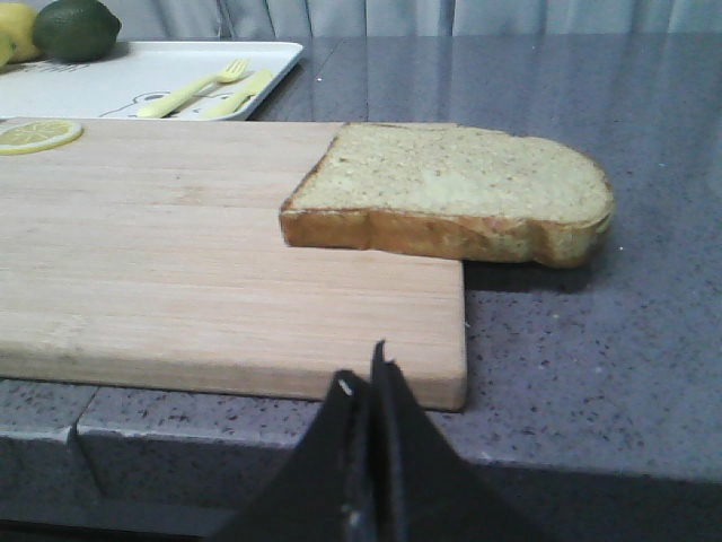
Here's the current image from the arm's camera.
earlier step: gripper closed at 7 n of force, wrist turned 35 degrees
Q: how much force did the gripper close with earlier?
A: 7 n
Q: Estimate the distance that separates the spot at (436,443) and the bread located at (451,190). [inches] Leave out the unit.
A: 7.3
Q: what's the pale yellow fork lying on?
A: a white tray
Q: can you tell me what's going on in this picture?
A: a slice of bread sits partly over the edge of a wooden cutting board on a dark speckled counter, with a lemon slice on the left, a white tray with pale yellow utensils behind, and dark gripper fingers at the bottom.
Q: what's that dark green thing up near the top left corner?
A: it looks like an avocado.
Q: Find the distance between the spot at (309,41) and the camera. [inches] Leave out the unit.
A: 28.0
